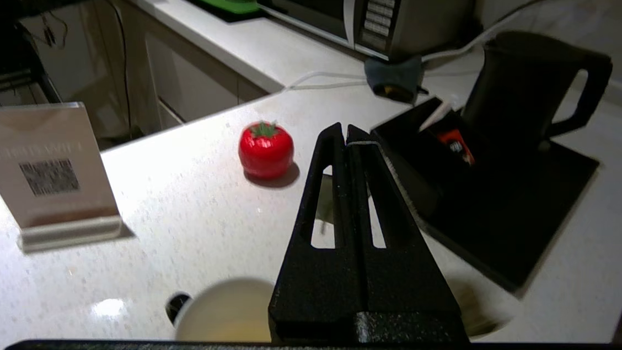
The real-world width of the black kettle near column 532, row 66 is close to 18.6 centimeters.
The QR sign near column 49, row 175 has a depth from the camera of 36.6 centimeters.
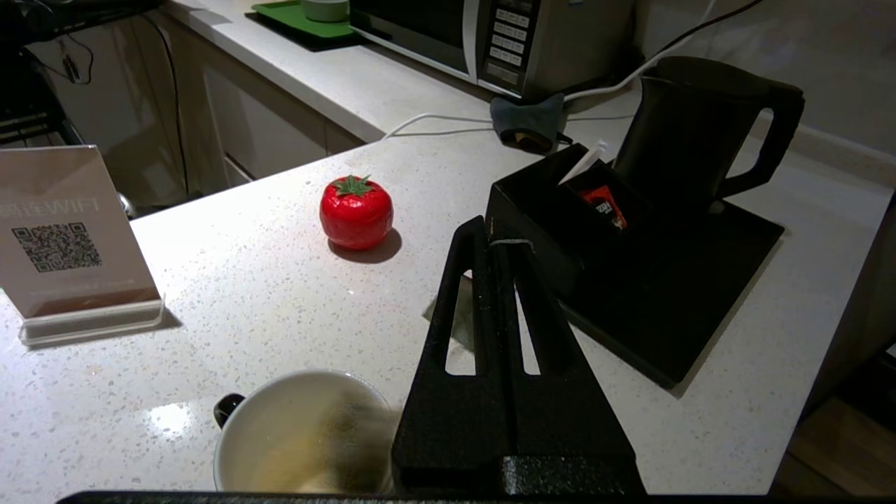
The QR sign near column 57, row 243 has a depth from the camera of 34.3 centimeters.
